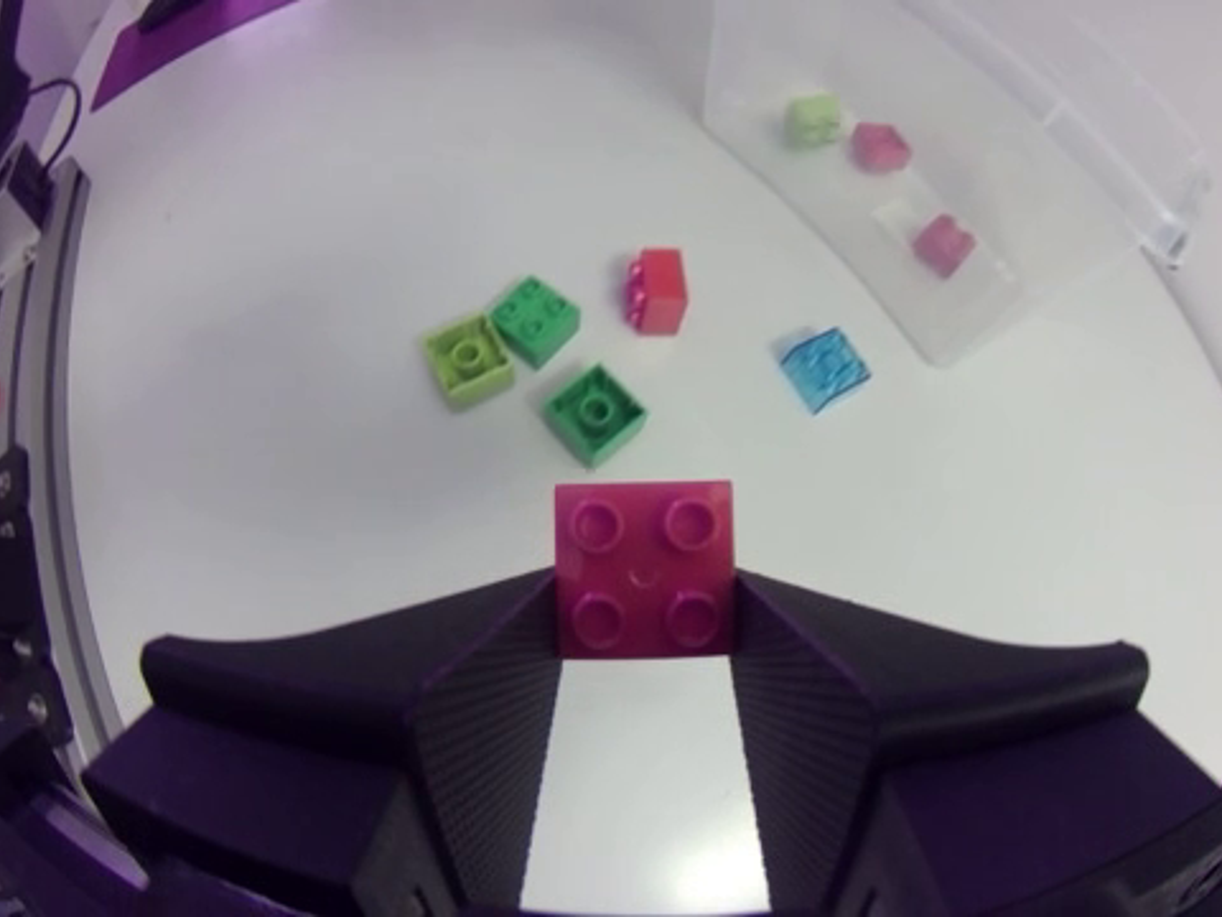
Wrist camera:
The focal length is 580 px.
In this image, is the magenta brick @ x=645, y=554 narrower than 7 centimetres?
Yes.

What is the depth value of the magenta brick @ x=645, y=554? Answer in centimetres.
Somewhere near 10.0 centimetres.

